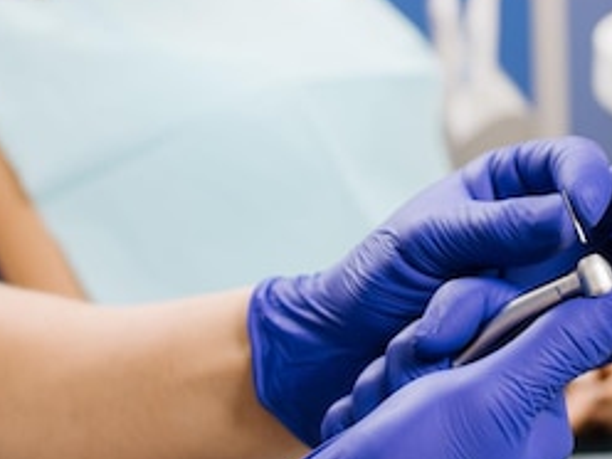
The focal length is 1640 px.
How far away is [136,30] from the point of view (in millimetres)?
1774

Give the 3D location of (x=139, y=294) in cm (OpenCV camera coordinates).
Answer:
(-16, 6, 160)

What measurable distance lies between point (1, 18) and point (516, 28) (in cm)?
90

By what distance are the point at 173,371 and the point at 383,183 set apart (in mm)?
765

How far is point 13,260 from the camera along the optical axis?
5.03ft

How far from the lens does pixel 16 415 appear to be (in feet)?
3.33

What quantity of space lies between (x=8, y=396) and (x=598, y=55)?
126 cm

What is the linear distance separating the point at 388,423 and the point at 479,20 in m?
1.43

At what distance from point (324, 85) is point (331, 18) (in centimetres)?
18

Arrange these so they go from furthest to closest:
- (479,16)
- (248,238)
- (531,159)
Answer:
1. (479,16)
2. (248,238)
3. (531,159)

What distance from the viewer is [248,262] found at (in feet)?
5.34

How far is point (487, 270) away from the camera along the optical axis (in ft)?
2.97

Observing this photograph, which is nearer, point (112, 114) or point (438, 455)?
point (438, 455)

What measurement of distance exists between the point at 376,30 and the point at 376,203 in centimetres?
29

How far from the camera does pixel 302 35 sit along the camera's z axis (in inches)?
72.8

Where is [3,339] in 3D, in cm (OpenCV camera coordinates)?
(-19, 7, 103)

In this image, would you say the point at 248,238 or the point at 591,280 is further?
the point at 248,238

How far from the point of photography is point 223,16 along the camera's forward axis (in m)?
1.85

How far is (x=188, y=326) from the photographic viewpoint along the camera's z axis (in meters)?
1.01

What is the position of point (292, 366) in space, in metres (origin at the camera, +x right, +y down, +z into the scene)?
(-0.01, 0.08, 0.96)

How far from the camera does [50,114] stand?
1648 mm

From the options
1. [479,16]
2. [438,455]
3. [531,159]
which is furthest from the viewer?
[479,16]

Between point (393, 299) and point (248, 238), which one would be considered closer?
point (393, 299)
